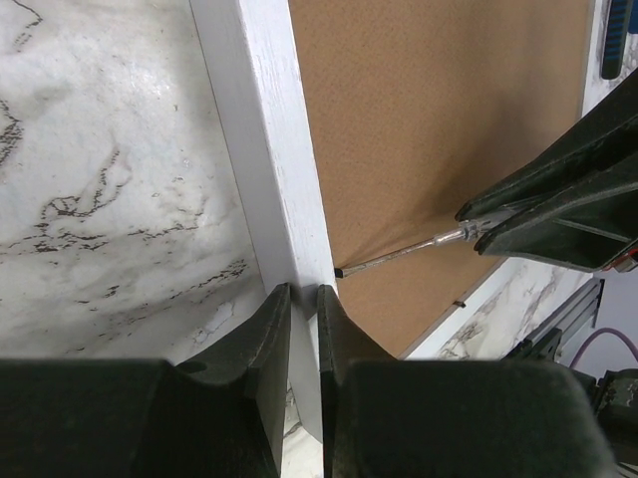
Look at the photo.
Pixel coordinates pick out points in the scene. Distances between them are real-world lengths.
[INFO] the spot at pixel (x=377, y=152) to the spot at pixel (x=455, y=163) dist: 0.069 m.
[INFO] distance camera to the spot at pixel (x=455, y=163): 0.221 m.
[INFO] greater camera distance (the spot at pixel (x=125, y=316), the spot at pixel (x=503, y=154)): The spot at pixel (x=503, y=154).
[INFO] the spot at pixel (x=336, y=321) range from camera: 0.104 m.
